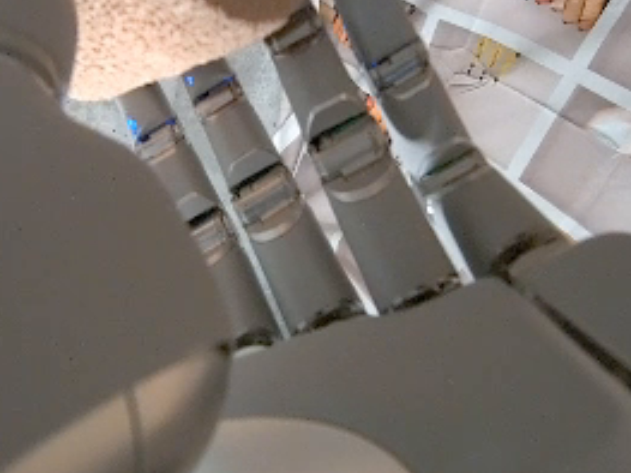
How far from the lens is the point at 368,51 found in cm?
12.3

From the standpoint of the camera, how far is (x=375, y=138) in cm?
11.5

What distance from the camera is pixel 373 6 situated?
123mm

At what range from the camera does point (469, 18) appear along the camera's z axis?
2.336ft

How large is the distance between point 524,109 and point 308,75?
62.1 centimetres

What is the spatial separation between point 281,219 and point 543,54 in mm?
624

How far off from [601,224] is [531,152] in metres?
0.11

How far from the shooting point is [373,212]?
111 millimetres

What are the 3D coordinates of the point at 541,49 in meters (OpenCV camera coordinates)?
(0.259, -0.204, 0.654)

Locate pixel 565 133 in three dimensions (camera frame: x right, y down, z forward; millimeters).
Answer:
(279, -111, 650)

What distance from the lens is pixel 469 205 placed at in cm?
10.9

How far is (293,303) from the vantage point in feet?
0.39

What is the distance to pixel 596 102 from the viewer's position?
2.030ft

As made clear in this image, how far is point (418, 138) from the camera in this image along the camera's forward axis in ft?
0.38

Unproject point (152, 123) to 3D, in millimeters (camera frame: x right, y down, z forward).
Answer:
(-45, -28, 139)
